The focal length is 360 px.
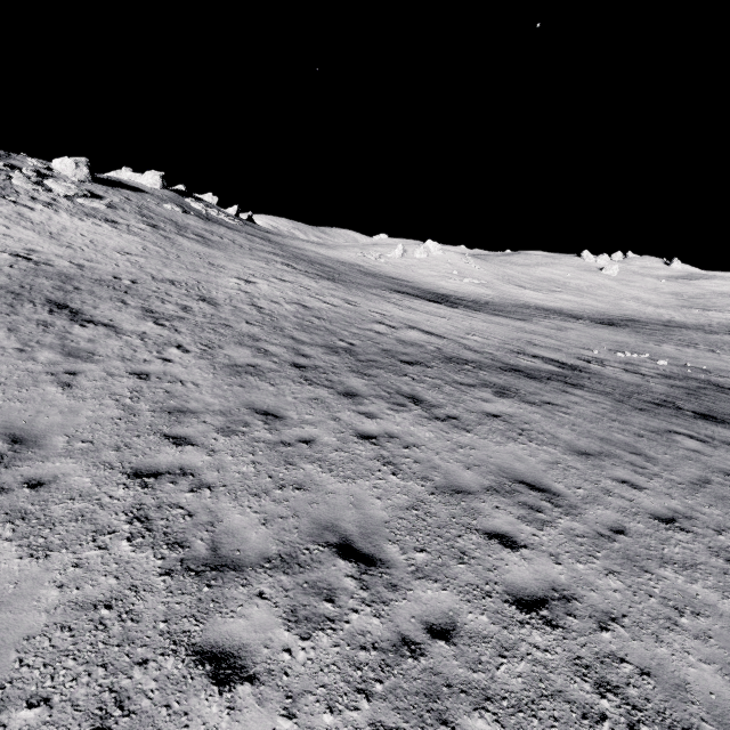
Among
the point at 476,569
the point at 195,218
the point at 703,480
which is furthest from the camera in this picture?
the point at 195,218

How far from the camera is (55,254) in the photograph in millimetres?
18500

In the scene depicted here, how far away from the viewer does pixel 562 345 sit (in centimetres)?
2198

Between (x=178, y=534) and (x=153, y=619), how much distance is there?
44.8 inches

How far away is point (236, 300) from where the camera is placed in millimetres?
17547

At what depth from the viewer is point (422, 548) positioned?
5.23 meters

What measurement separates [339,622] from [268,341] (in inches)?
394

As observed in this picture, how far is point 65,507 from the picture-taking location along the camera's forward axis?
4.93m

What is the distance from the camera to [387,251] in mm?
65000

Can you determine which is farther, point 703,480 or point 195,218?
point 195,218

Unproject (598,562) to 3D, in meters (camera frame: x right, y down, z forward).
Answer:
(3.52, 2.98, 5.50)

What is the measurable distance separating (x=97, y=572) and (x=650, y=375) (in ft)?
71.7

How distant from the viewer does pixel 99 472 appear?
18.5 feet

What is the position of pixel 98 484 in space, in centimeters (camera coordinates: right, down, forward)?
(-395, 177, 541)

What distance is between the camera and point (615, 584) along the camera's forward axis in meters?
5.16

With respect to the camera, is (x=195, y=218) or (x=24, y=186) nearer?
(x=24, y=186)

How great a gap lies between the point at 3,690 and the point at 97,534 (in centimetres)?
169

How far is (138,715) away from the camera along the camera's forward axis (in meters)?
3.05

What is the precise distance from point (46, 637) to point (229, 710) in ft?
6.33

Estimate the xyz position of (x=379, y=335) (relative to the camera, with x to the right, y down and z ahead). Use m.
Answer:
(0.63, -1.28, 16.09)

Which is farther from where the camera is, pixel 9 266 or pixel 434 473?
pixel 9 266

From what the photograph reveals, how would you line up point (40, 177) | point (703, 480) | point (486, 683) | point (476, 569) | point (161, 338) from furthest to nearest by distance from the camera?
point (40, 177) > point (161, 338) > point (703, 480) > point (476, 569) > point (486, 683)

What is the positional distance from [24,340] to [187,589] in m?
9.38
